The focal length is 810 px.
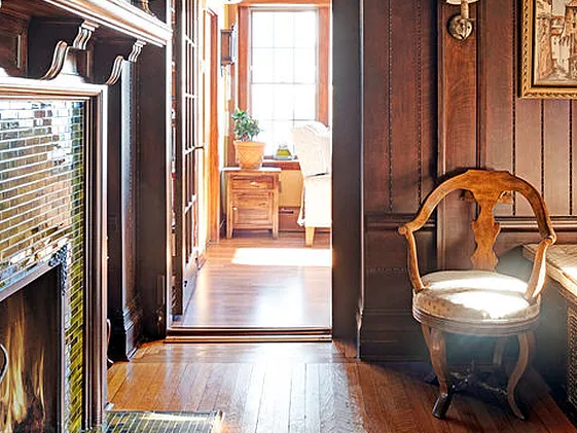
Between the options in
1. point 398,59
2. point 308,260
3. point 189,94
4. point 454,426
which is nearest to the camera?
point 454,426

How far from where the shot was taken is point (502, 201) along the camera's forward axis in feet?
13.0

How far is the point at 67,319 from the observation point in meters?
2.94

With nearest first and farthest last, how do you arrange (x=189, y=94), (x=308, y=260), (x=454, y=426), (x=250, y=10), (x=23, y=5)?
(x=23, y=5) < (x=454, y=426) < (x=189, y=94) < (x=308, y=260) < (x=250, y=10)

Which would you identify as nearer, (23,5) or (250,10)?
(23,5)

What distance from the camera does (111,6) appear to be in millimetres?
2334

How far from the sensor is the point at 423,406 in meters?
3.54

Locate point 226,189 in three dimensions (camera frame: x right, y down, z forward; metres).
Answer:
(-0.60, -0.27, 7.97)

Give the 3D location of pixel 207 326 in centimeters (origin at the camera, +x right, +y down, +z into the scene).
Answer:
(-46, 62, 468)

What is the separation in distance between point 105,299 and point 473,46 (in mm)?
2091

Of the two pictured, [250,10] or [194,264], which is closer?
[194,264]

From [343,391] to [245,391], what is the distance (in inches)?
17.4

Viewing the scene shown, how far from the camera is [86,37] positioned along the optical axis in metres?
2.41

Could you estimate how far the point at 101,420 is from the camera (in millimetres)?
3279

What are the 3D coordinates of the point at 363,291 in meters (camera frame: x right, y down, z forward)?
(0.39, 0.38, 4.16)

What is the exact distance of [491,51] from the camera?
3.92 meters

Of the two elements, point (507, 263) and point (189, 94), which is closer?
point (507, 263)

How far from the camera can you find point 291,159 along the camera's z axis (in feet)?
28.0

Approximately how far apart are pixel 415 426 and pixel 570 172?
1538 mm

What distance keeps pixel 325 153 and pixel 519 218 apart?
3.66m

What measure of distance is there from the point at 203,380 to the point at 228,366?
0.71ft

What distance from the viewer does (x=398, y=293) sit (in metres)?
4.15

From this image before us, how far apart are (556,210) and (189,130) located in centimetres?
238
